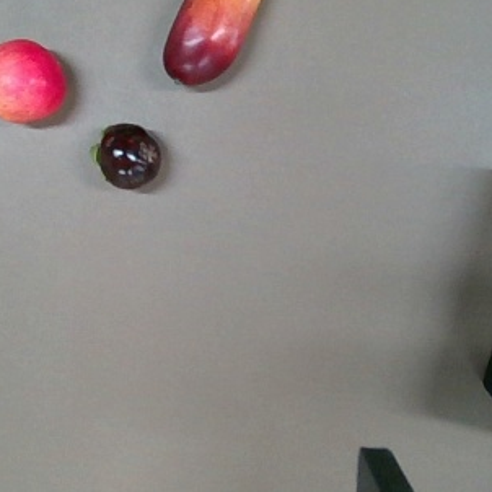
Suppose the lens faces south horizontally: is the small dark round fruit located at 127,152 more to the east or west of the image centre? East
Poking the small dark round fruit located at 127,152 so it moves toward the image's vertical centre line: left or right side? Left
